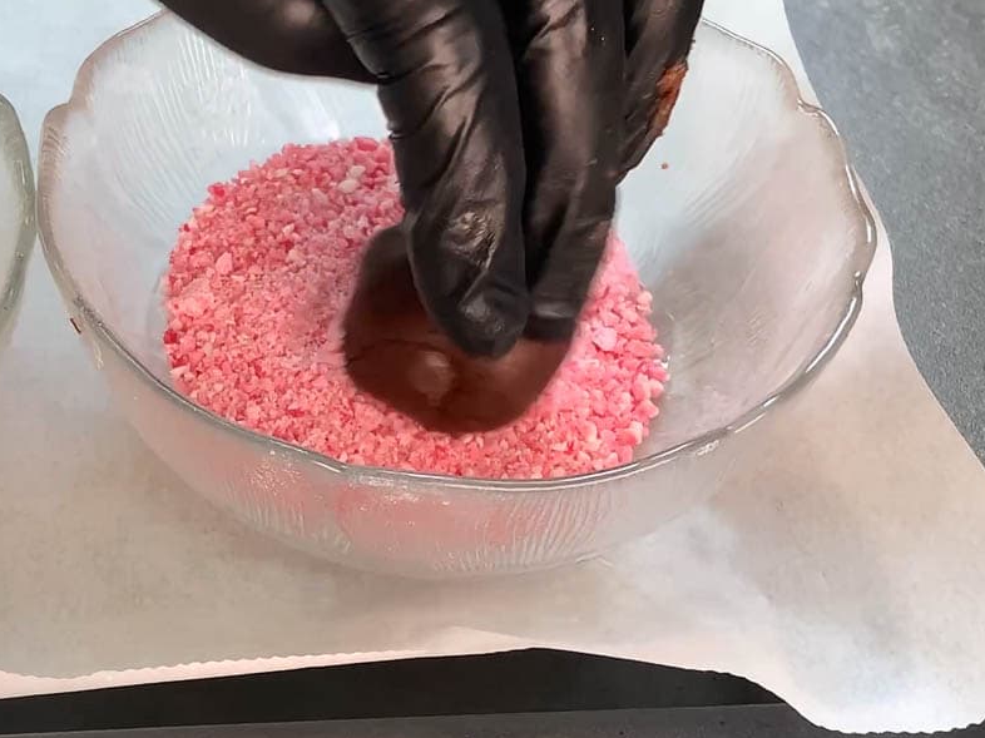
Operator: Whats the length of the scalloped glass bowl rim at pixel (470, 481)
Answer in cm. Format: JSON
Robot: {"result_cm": 12.8}
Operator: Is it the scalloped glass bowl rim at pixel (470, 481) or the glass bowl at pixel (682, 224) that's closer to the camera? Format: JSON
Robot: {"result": "scalloped glass bowl rim"}
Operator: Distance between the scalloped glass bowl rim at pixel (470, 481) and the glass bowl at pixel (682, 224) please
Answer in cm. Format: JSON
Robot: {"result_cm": 10.2}
